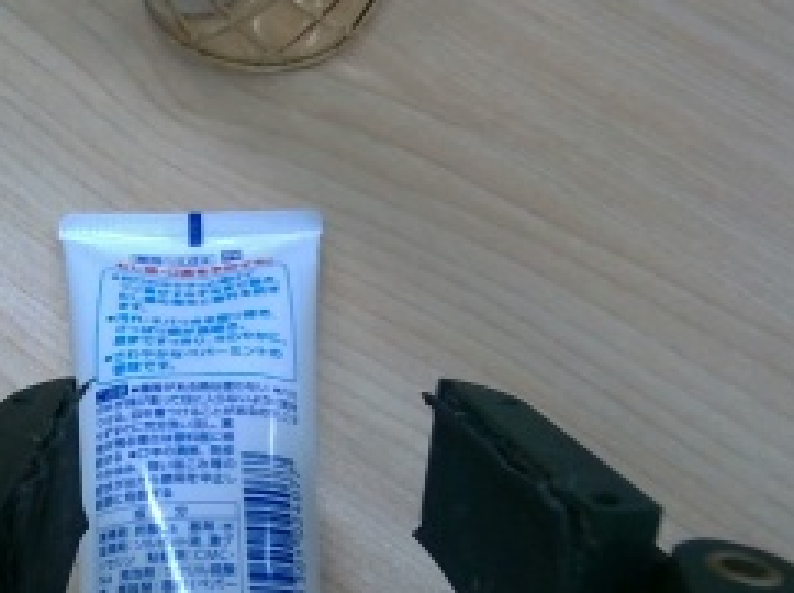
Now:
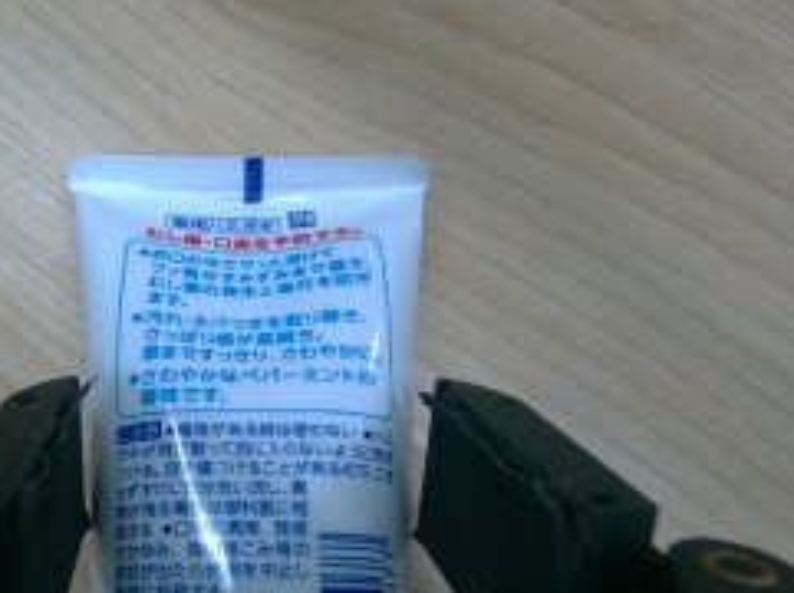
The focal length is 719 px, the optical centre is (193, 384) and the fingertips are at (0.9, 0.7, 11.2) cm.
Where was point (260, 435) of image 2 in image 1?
[198, 391]
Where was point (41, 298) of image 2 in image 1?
[36, 319]
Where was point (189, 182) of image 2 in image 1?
[147, 231]
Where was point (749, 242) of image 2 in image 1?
[562, 268]
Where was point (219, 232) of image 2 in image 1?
[170, 265]
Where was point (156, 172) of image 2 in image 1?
[123, 225]
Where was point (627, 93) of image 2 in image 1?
[465, 168]
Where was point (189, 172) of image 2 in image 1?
[147, 225]
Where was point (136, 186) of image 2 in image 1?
[109, 235]
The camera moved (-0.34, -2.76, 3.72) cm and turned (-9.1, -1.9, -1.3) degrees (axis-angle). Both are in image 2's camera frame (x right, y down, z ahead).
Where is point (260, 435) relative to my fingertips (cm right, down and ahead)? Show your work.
Same point in image 1: (198, 391)
Lens distortion: small
Corrected for the turn = (198, 391) rotated by (9.1, 1.9, 1.3) degrees = (223, 276)
Disparity in y = 276 - 435 = -159 px
Pixels from centre = 276 - 384 = -108 px
Depth = (focal length × move down - pixels from centre × move ahead) / disparity = (719 × (-2.76) - (-108) × 3.72) / (-159) = (-1984.44 - (-401.76)) / (-159) = -1582.68 / (-159) = 10.0 cm
Right of the camera = (x - centre x) × depth / focal length = (260 - 193) × 10.0 / 719 = 0.9 cm
Down from the camera = (y - centre y) × depth / focal length = (435 - 384) × 10.0 / 719 = 0.7 cm
Offset = (right, down, depth) - fingertips = (0.9, 0.7, 10.0) - (0.9, 0.7, 11.2) = (0.0, 0.0, -1.2) cm
Between the fingers? yes
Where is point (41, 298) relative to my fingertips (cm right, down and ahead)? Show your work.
Same point in image 1: (36, 319)
Lens distortion: small
Corrected for the turn = (36, 319) rotated by (9.1, 1.9, 1.3) degrees = (60, 199)
Disparity in y = 199 - 298 = -99 px
Pixels from centre = 199 - 384 = -185 px
Depth = (focal length × move down - pixels from centre × move ahead) / disparity = (719 × (-2.76) - (-185) × 3.72) / (-99) = (-1984.44 - (-688.2)) / (-99) = -1296.24 / (-99) = 13.1 cm
Right of the camera = (x - centre x) × depth / focal length = (41 - 193) × 13.1 / 719 = -2.8 cm
Down from the camera = (y - centre y) × depth / focal length = (298 - 384) × 13.1 / 719 = -1.6 cm
Offset = (right, down, depth) - fingertips = (-2.8, -1.6, 13.1) - (0.9, 0.7, 11.2) = (-3.7, -2.3, 1.9) cm
Between the fingers? no
